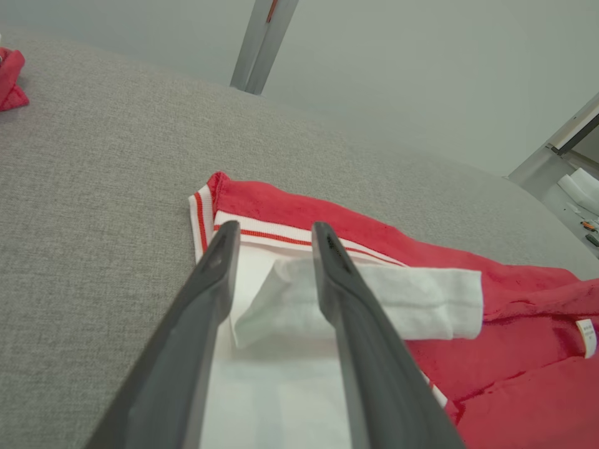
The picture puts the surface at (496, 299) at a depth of 0.259 m.
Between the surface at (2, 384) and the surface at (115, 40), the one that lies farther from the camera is the surface at (115, 40).
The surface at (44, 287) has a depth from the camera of 0.129 m.
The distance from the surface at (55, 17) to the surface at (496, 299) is 0.774 m.
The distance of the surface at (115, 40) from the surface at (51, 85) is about 0.433 m.
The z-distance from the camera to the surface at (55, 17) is 0.481 m.
